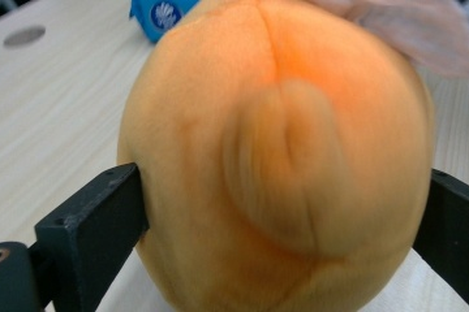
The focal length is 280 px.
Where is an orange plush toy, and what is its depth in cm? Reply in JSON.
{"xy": [274, 161], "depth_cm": 6.3}
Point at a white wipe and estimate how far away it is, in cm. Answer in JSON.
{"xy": [417, 33], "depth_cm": 7.3}
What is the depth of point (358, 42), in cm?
7.0
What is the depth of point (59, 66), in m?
0.30
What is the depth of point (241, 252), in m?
0.07
